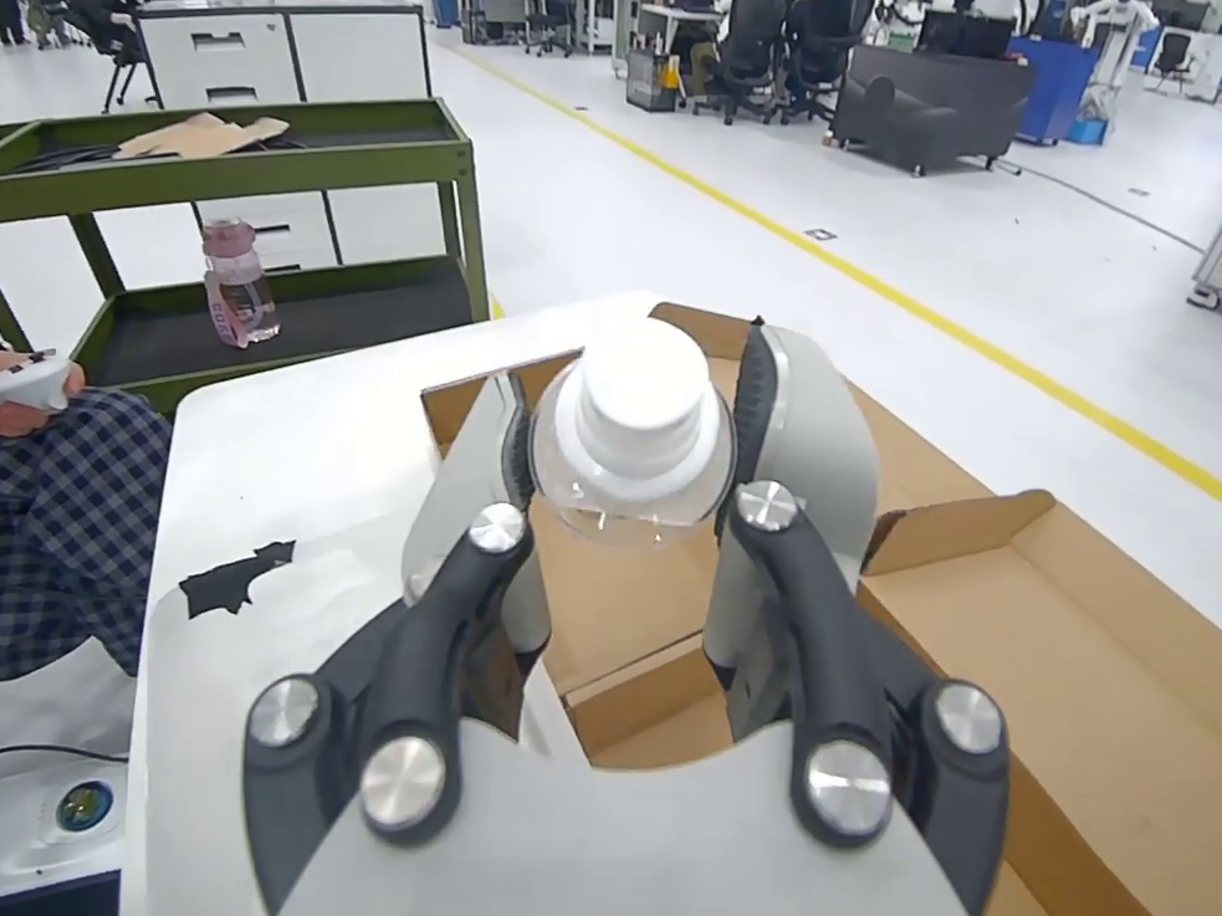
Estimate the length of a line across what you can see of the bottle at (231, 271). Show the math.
Real size: about 21.5 cm
Endpoints: (218, 220), (251, 343)
Apparent size = sqrt((251 - 218)^2 + (343 - 220)^2) = 127 px
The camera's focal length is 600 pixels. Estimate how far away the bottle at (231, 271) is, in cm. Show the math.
Depth = focal length * real size / apparent size = 600 * 21.5 / 127 = 101.6 cm
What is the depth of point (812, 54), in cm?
398.1
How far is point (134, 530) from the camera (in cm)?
59.8
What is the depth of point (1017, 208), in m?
2.945
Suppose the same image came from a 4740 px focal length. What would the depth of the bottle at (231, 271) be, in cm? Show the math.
Depth = focal length * real size / apparent size = 4740 * 21.5 / 127 = 802.4 cm
